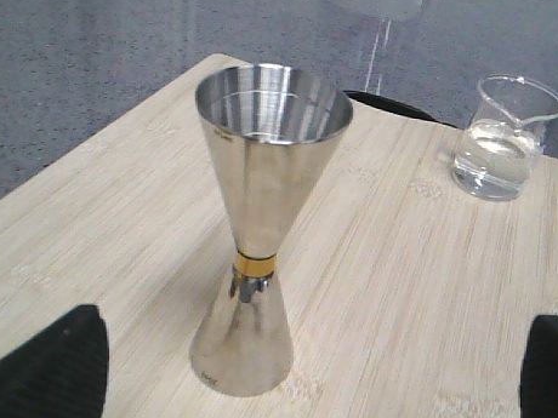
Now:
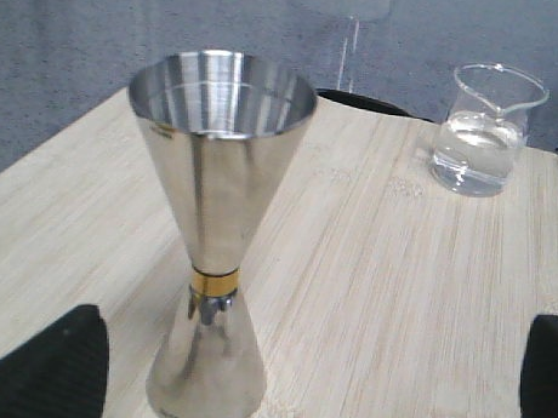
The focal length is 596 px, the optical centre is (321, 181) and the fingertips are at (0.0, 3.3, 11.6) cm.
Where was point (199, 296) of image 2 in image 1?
[240, 276]
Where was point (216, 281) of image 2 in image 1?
[256, 264]
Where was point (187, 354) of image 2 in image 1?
[228, 326]
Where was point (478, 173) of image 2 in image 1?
[496, 179]
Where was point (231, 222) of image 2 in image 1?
[273, 214]
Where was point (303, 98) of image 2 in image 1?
[342, 110]
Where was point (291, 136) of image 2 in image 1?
[329, 143]
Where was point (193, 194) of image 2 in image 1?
[243, 188]
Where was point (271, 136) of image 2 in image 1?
[312, 143]
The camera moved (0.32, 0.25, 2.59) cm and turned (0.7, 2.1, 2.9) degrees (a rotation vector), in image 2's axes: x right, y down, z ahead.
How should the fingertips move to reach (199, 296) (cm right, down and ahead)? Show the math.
Match in image 1: (240, 276)
Lens distortion: small
With the camera's turn undone = (240, 276) rotated by (-0.7, -2.1, -2.9) degrees = (223, 289)
Shift in x = 223 - 199 = 24 px
Pixels from centre = 223 - 321 = -98 px
Depth = (focal length · move right - pixels from centre · move ahead) / shift = (596 · 0.32 - (-98) · 2.59) / 24 = (190.72 - (-253.82)) / 24 = 444.54 / 24 = 18.5 cm
Right of the camera = (x - centre x) · depth / focal length = (199 - 321) · 18.5 / 596 = -3.8 cm
Down from the camera = (y - centre y) · depth / focal length = (296 - 181) · 18.5 / 596 = 3.6 cm
From the fingertips = (right, down, depth) - fingertips = (-3.8, 3.6, 18.5) - (0.0, 3.3, 11.6) = (-3.8, 0.3, 6.9) cm
Between the fingers? no
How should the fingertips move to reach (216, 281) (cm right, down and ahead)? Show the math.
Match in image 1: (256, 264)
Lens distortion: small
With the camera's turn undone = (256, 264) rotated by (-0.7, -2.1, -2.9) degrees = (238, 276)
Shift in x = 238 - 216 = 22 px
Pixels from centre = 238 - 321 = -83 px
Depth = (focal length · move right - pixels from centre · move ahead) / shift = (596 · 0.32 - (-83) · 2.59) / 22 = (190.72 - (-214.97)) / 22 = 405.69 / 22 = 18.4 cm
Right of the camera = (x - centre x) · depth / focal length = (216 - 321) · 18.4 / 596 = -3.2 cm
Down from the camera = (y - centre y) · depth / focal length = (281 - 181) · 18.4 / 596 = 3.1 cm
From the fingertips = (right, down, depth) - fingertips = (-3.2, 3.1, 18.4) - (0.0, 3.3, 11.6) = (-3.2, -0.2, 6.8) cm
Between the fingers? no
